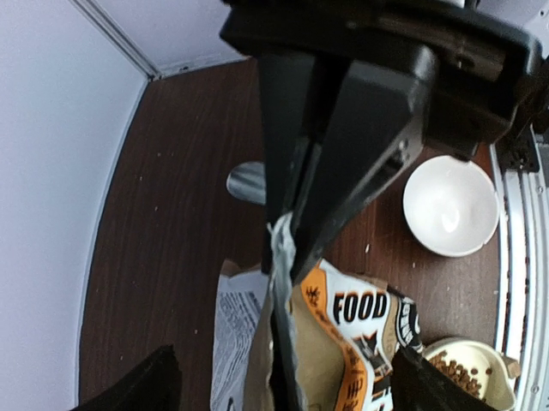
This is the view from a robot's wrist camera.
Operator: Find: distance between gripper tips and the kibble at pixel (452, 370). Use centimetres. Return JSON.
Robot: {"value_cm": 28.0}
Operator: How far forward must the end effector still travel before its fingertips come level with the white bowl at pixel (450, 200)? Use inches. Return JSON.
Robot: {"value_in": 9.6}
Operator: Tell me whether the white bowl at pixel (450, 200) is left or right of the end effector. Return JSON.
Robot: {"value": "right"}
